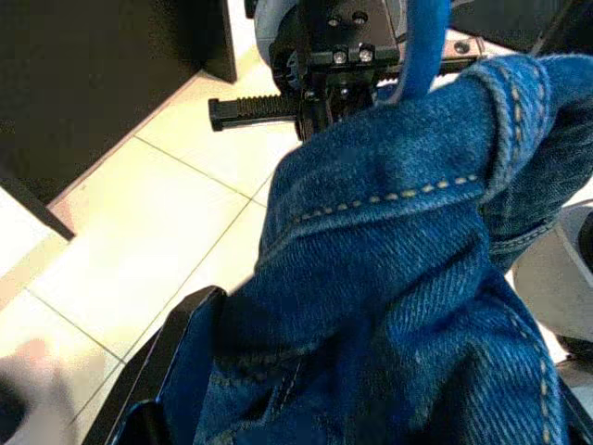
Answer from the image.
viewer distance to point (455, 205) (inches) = 3
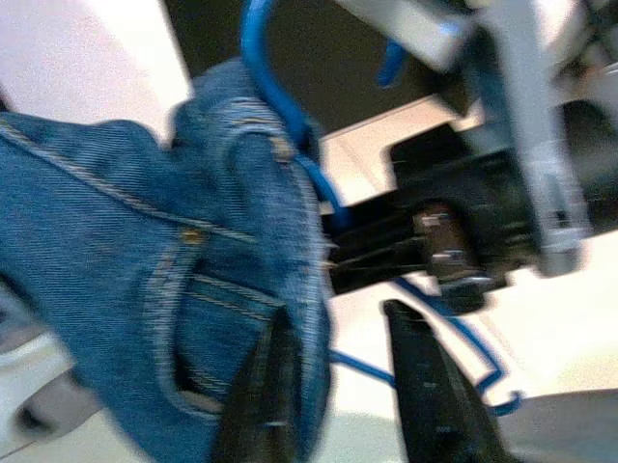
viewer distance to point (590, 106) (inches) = 5
